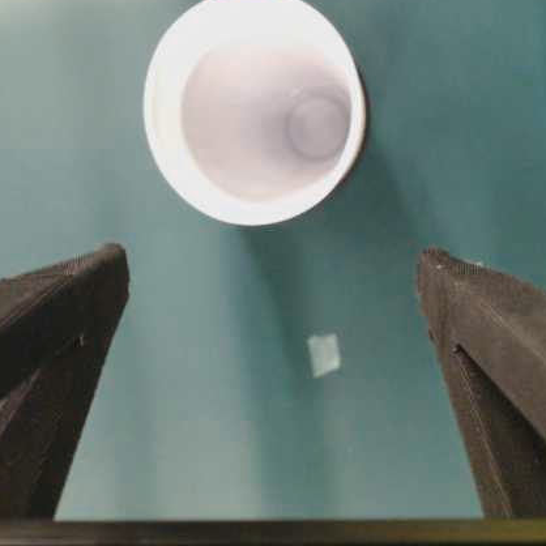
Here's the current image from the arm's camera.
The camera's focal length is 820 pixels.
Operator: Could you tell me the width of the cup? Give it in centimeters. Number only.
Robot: 7.2
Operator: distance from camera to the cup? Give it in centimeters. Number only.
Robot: 32.1
